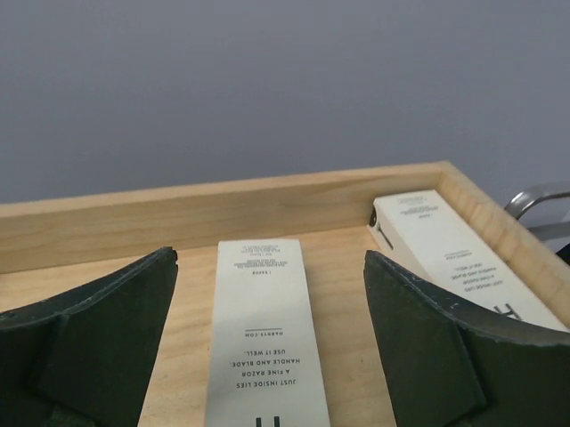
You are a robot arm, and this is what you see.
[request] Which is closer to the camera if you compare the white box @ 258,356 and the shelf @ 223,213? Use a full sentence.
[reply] Comparing the white box @ 258,356 and the shelf @ 223,213, the smaller distance from the camera belongs to the white box.
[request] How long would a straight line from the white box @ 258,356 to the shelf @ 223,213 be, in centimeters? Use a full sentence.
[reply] Measured point to point, the white box @ 258,356 and the shelf @ 223,213 are 12 cm apart.
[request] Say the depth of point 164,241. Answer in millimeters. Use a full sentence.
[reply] From where the picture was taken, point 164,241 is about 267 mm away.
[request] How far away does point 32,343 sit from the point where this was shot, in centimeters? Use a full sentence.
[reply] The distance from the camera to point 32,343 is 6 cm.
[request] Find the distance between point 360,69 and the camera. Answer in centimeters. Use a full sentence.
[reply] The distance from the camera to point 360,69 is 39 cm.
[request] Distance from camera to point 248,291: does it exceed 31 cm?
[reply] No.
